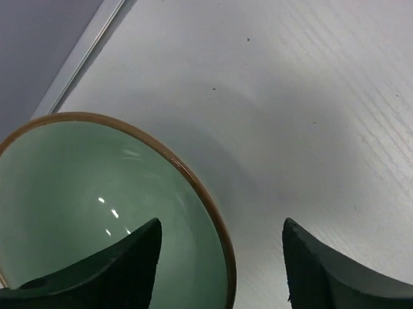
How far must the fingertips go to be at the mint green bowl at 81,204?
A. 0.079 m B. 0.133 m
A
